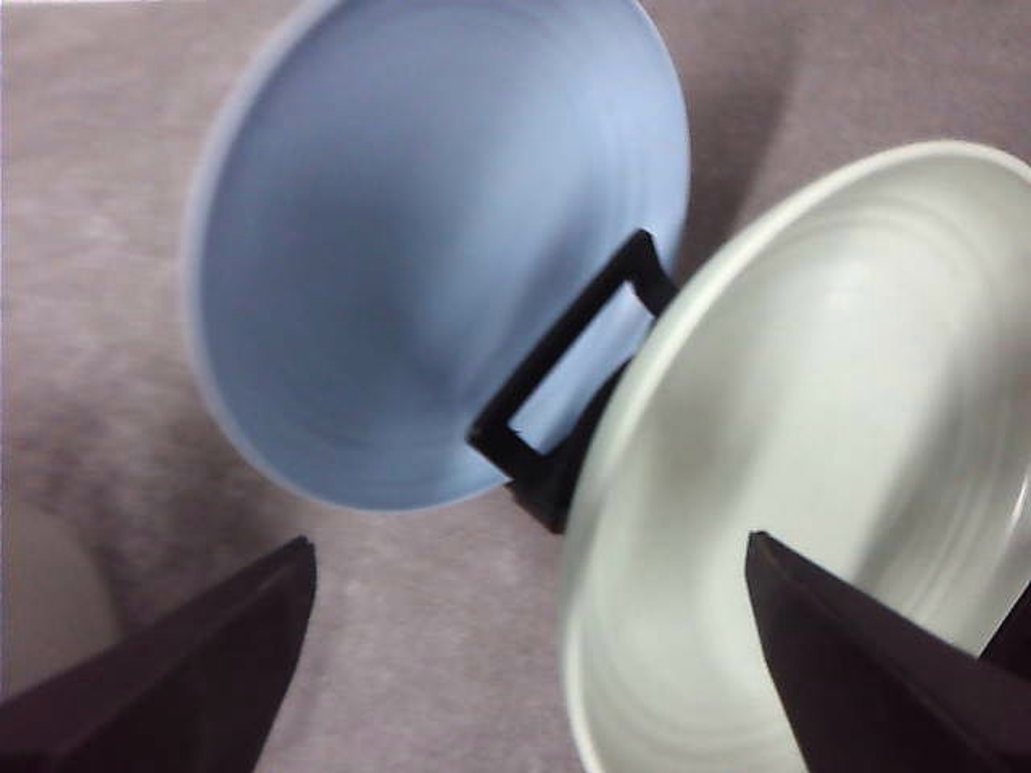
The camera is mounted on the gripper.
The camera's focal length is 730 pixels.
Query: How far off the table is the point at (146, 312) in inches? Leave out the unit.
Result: 0.0
